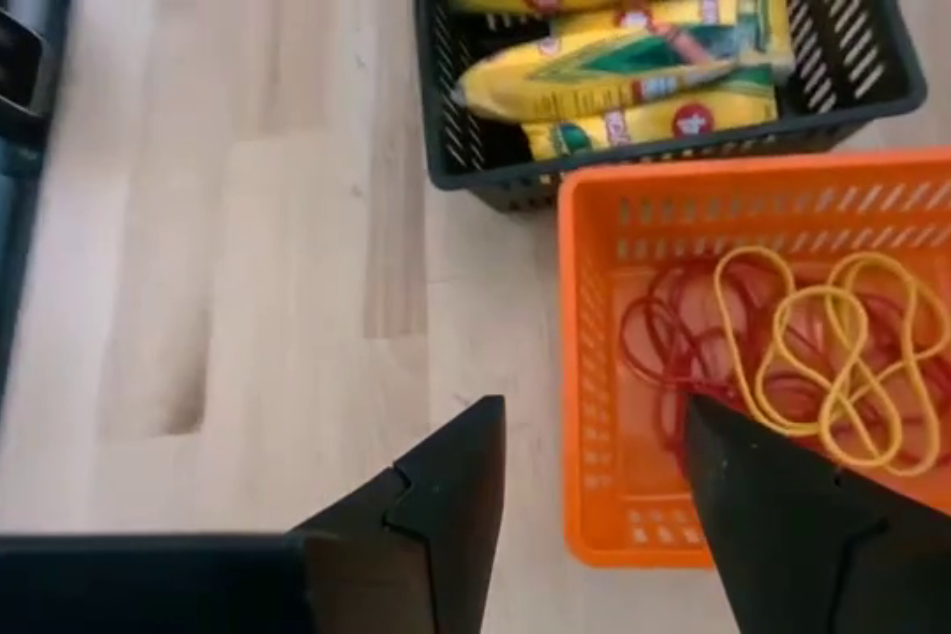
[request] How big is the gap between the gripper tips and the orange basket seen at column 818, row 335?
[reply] 13.3 cm
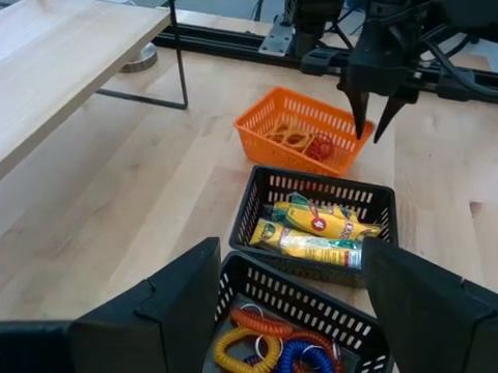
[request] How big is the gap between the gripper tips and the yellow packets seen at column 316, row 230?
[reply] 23.7 cm
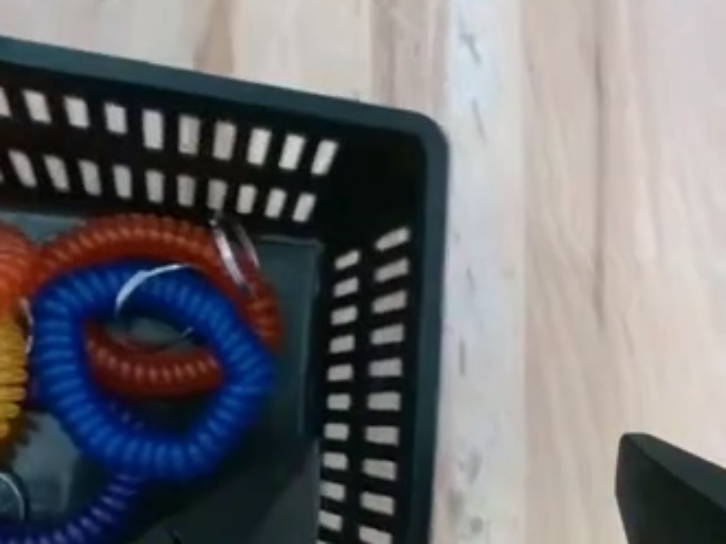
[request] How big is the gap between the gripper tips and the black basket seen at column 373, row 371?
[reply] 4.6 cm
